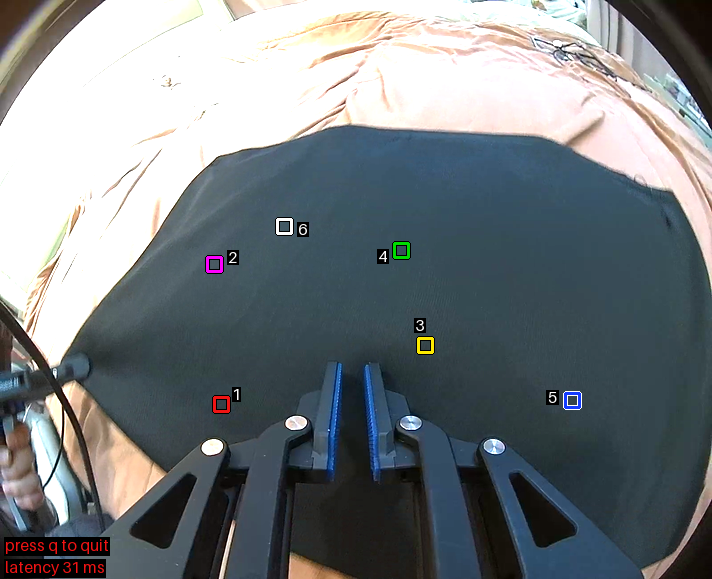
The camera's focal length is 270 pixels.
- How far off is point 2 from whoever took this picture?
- It's 17.9 centimetres away.
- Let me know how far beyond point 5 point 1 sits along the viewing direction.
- It's 4.0 centimetres farther away.
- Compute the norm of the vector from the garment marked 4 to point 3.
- About 5.6 centimetres.
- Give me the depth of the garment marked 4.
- The garment marked 4 sits about 15.1 centimetres away.
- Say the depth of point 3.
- The depth is 12.6 centimetres.
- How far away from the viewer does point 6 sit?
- About 18.0 centimetres.
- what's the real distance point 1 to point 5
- 18.2 centimetres or so.
